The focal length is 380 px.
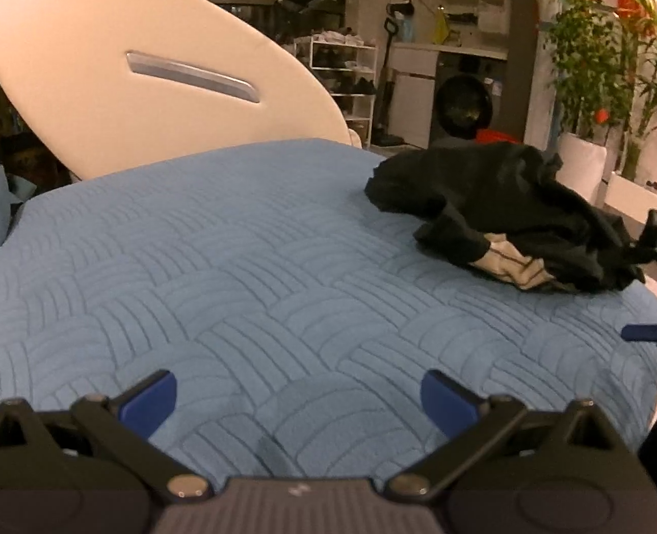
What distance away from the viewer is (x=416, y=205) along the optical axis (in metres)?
0.557

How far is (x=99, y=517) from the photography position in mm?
43

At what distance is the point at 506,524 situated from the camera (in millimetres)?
47

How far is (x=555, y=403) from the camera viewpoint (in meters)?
0.283

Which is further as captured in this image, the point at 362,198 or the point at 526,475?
the point at 362,198

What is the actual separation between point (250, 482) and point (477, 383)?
0.942 ft

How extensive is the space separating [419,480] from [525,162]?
1.695 ft

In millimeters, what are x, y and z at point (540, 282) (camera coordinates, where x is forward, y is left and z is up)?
(422, -263, -14)

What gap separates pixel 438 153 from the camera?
532 millimetres

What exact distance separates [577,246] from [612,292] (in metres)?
0.110

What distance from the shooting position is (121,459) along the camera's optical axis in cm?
6.3

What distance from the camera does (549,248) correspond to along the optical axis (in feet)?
1.363

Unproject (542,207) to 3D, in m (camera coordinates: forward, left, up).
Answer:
(0.438, -0.278, 0.082)

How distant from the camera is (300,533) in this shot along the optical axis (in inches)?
1.89

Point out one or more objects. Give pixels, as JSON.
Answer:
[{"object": "blue quilted cover", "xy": [253, 274]}, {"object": "white headboard", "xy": [141, 75]}]

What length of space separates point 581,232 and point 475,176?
0.165m

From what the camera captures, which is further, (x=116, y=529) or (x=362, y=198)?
(x=362, y=198)
